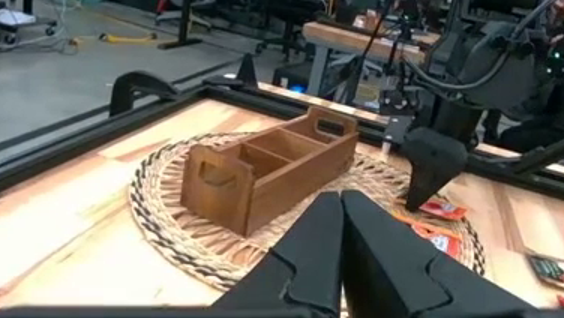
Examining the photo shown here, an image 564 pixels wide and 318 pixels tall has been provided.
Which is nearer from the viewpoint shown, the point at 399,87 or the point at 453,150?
the point at 453,150

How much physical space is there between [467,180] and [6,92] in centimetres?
296.5

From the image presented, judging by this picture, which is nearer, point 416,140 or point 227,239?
point 227,239

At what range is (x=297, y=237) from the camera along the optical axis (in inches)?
3.20

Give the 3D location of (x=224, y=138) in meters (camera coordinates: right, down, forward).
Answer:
(-0.077, -0.028, 0.663)

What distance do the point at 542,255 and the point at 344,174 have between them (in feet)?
0.792

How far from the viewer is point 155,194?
1.607 ft

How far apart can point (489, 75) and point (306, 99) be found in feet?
1.738

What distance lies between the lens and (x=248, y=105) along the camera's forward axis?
0.807m

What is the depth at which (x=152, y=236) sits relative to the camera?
42.8cm

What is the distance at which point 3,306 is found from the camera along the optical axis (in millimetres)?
326

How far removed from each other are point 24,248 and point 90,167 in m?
0.151

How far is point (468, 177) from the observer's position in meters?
0.709

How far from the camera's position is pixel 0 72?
3196 millimetres

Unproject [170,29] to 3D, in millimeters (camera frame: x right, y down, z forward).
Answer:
(-1121, -1311, 4868)

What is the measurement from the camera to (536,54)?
0.437 meters

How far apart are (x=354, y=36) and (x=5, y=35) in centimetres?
295.6

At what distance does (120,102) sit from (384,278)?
715 mm

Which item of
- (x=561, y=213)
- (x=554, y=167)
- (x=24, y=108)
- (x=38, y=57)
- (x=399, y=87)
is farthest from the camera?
(x=38, y=57)

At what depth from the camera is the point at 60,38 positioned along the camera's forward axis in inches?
160.13

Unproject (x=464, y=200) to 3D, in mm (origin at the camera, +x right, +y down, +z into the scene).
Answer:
(238, 53, 630)

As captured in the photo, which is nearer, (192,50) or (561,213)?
(561,213)

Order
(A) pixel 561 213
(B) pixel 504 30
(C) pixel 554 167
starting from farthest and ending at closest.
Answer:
(C) pixel 554 167 > (A) pixel 561 213 > (B) pixel 504 30
